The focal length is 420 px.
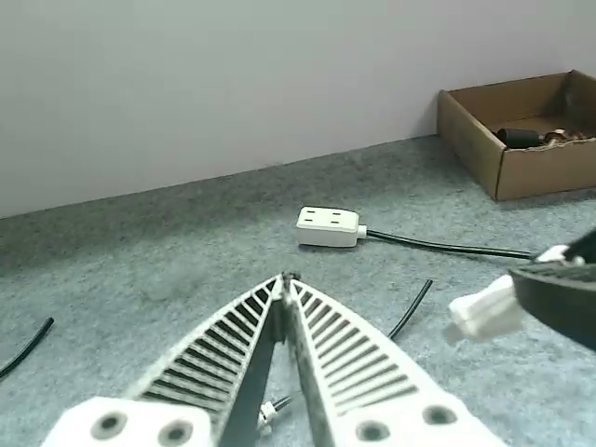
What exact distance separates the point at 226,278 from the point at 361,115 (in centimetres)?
24.3

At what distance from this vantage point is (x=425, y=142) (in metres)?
0.475

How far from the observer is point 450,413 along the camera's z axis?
7.5 cm

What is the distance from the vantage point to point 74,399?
258 millimetres

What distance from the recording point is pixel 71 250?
391 mm

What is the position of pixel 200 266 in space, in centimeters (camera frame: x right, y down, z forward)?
(-8.0, 3.6, 34.7)

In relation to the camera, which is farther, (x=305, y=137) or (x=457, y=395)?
(x=305, y=137)

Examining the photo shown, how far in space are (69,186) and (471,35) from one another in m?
0.451

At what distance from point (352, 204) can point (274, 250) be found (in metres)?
0.092

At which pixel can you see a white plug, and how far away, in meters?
(480, 313), 0.134 meters

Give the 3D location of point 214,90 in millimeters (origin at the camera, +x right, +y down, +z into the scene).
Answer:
(-83, -132, 421)

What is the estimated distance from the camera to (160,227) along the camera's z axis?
15.91 inches

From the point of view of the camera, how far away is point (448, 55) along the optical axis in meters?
0.440

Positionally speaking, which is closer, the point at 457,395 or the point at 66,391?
the point at 457,395

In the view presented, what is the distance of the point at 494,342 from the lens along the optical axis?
0.251m

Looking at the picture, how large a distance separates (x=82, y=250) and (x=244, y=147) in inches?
7.50

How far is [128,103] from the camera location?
1.360ft
